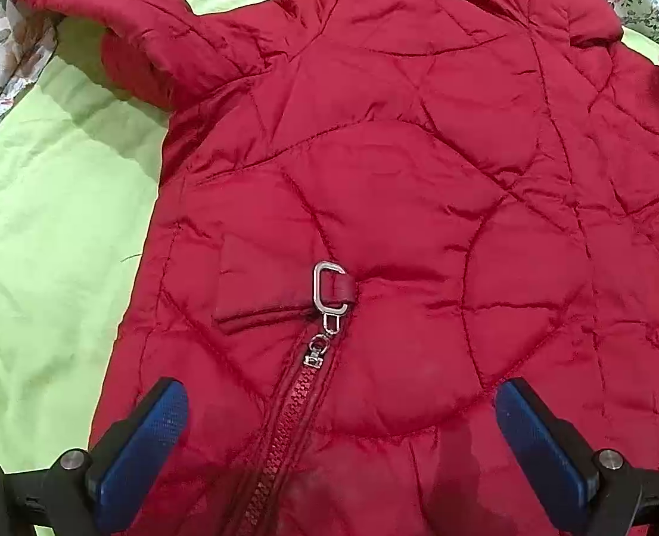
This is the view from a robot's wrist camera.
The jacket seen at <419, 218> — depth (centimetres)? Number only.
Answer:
16.4
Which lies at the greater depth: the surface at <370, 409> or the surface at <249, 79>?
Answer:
surface at <249, 79>
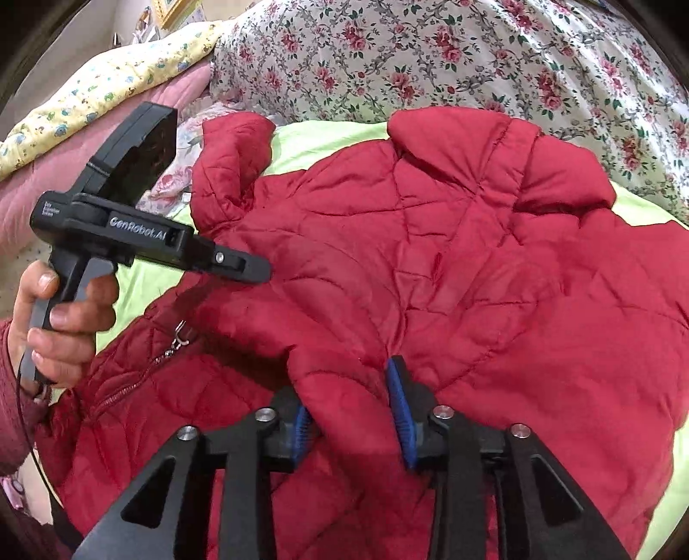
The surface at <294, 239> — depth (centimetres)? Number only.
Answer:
17.4
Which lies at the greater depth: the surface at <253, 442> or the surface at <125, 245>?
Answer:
surface at <125, 245>
